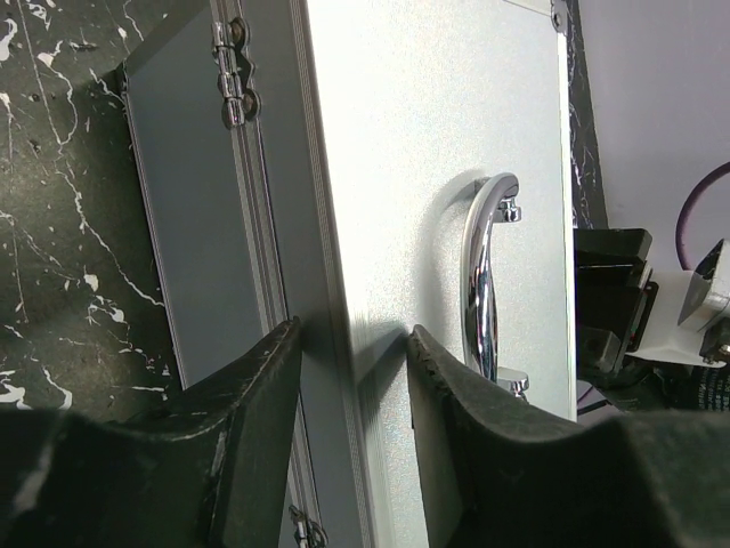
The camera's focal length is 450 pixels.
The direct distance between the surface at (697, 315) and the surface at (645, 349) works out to 0.03 m.
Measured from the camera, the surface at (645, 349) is 0.26 m away.
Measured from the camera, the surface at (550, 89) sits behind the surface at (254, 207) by 0.06 m.
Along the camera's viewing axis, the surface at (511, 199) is 0.17 m out.
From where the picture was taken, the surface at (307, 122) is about 0.12 m away.
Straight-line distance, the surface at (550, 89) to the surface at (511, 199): 0.07 m.
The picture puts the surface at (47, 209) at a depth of 0.21 m.
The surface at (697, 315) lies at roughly 0.23 m from the camera.
